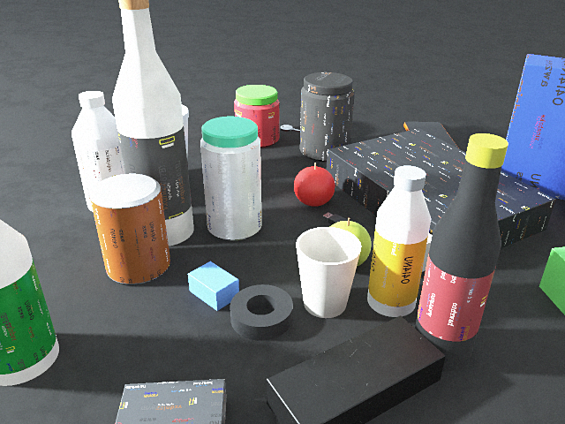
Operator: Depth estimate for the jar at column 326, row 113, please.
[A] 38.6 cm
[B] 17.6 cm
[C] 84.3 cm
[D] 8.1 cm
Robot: [C]
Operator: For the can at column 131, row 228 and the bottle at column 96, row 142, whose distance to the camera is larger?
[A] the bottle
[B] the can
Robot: [A]
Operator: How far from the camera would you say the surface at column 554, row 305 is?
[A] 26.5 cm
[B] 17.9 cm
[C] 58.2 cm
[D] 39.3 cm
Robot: [C]
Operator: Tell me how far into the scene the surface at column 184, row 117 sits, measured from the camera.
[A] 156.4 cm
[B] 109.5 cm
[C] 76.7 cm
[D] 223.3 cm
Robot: [C]
